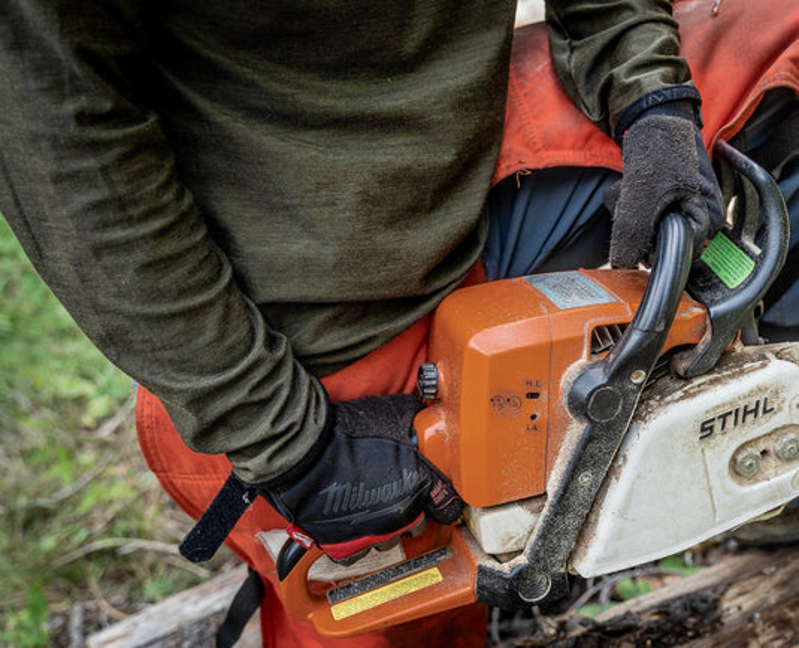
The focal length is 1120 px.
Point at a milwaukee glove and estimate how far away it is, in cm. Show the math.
Pixel: (342, 487)
Opposite edges: (184, 541), (426, 460)
Apparent size = √((426 − 184)² + (541 − 460)²) = 255 px
Actual size ≈ 18.4 cm
Depth = focal length × actual size ÷ apparent size = 1120 × 18.4 ÷ 255 = 80.8 cm
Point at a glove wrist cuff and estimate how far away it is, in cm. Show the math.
Pixel: (306, 456)
Opposite edges: (269, 488), (332, 406)
Apparent size = √((332 − 269)² + (488 − 406)²) = 103 px
Actual size ≈ 7.2 cm
Depth = focal length × actual size ÷ apparent size = 1120 × 7.2 ÷ 103 = 78.3 cm
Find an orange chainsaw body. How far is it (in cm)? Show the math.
Pixel: (490, 423)
Opposite edges: (344, 635), (598, 270)
Apparent size = √((598 − 344)² + (635 − 270)²) = 445 px
Actual size ≈ 31.6 cm
Depth = focal length × actual size ÷ apparent size = 1120 × 31.6 ÷ 445 = 79.5 cm
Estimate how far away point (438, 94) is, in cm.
79.9
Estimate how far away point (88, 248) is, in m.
0.693
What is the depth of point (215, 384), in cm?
73.7
